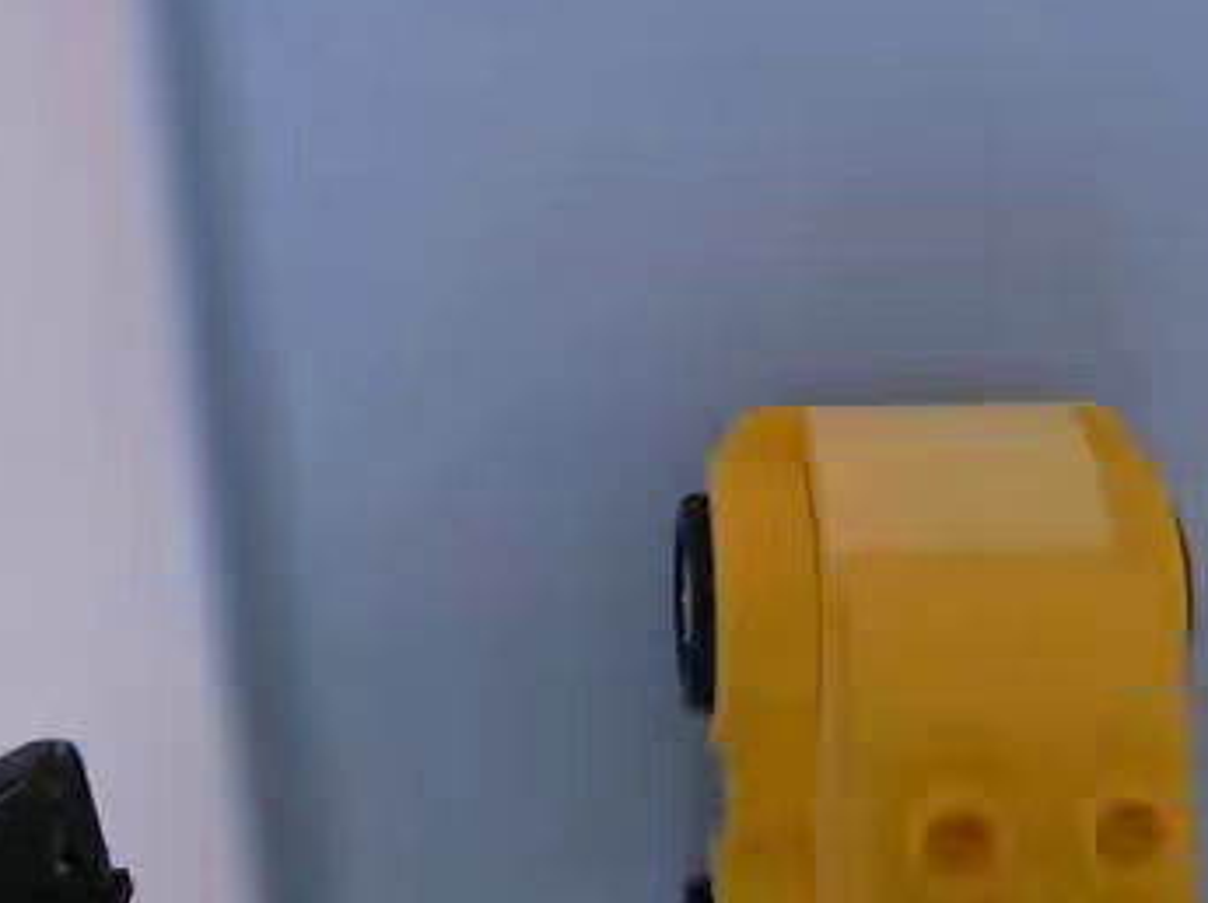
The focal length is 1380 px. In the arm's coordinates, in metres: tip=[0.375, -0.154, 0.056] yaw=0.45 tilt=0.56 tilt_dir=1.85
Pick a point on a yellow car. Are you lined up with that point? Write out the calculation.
Yellow car: pixel (992, 645)
Where the gripper would land: (728, 696)
Error right in the picture ≈ 0.025 m
Error up in the picture ≈ 0.007 m
Picture right, in the arm's axes = (cos(yaw), sin(yaw)) = (cos(0.45), sin(0.45)) = (0.900, 0.435)
Picture up, in the arm's axes = (-sin(yaw), cos(yaw)) = (-0.435, 0.900)
Move = error right * picture right + error up * picture up = 0.025 * (0.900, 0.435) + 0.007 * (-0.435, 0.900) = (0.019, 0.017) m
Target = tip + move = (0.375, -0.154) + (0.019, 0.017) = (0.394, -0.137) m
Distance to move = sqrt(0.019^2 + 0.017^2) = 0.025 m
Lined up (within 0.02 m)? 0.025 >= 0.02, so no
